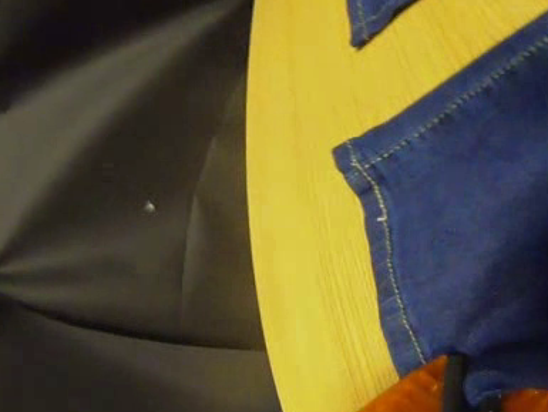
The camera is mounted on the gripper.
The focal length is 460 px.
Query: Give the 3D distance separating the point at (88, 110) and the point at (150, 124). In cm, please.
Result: 8.4
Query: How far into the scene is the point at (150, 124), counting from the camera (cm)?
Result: 54.6
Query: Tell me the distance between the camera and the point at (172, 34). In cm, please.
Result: 51.4
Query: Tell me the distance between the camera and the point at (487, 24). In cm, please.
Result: 18.9
